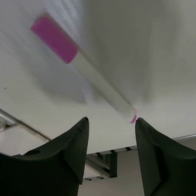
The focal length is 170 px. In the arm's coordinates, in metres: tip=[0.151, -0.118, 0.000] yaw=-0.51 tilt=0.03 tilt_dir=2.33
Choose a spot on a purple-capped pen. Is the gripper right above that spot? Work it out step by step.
Purple-capped pen: pixel (95, 81)
Going straight down, the gripper lands at: (112, 104)
Gap right in the image: about -0.014 m
Gap up in the image: about 0.029 m
Image right, in the arm's axes = (cos(yaw), sin(yaw)) = (cos(-0.51), sin(-0.51)) = (0.873, -0.488)
Image up, in the arm's axes = (-sin(yaw), cos(yaw)) = (0.488, 0.873)
Move = gap right * image right + gap up * image up = -0.014 * (0.873, -0.488) + 0.029 * (0.488, 0.873) = (0.002, 0.032) m
Target = tip + move = (0.151, -0.118) + (0.002, 0.032) = (0.153, -0.086) m
Distance to move = sqrt(0.002^2 + 0.032^2) = 0.032 m
Lined up (within 0.02 m)? 0.032 >= 0.02, so no
